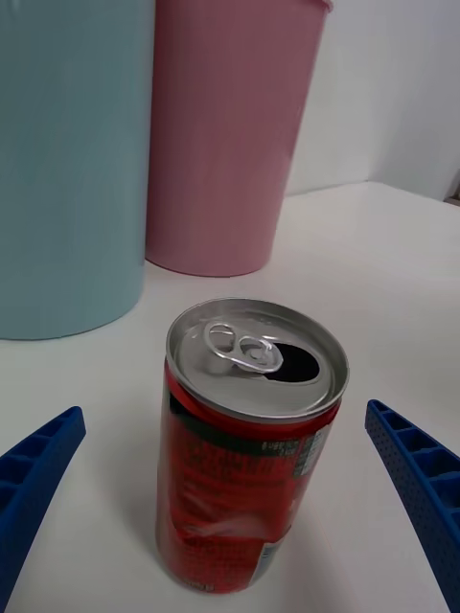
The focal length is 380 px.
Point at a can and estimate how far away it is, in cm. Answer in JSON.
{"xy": [246, 412], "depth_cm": 8.8}
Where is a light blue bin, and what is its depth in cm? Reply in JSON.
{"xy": [76, 99], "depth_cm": 18.9}
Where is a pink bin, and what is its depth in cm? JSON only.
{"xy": [229, 101], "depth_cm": 27.3}
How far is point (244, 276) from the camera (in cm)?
37.2
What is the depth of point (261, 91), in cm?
27.5
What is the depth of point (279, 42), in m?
0.260
